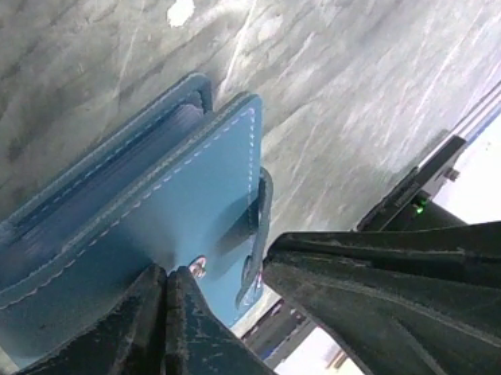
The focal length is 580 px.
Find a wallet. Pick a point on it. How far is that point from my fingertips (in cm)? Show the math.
Where the fingertips would meet: pixel (165, 272), depth ≈ 14.9 cm
Wallet: pixel (160, 199), depth ≈ 12.5 cm
Forward = object depth − fingertip depth = 12.5 − 14.9 = -2.4 cm
Right of the fingertips ≈ 0.0 cm
Down from the fingertips ≈ -1.8 cm
Distance = √(forward² + right² + down²) = √((-2.4)² + 0.0² + (-1.8)²) = 3.0 cm
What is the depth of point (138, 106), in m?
0.132
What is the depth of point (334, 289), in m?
0.154
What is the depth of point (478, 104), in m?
0.491
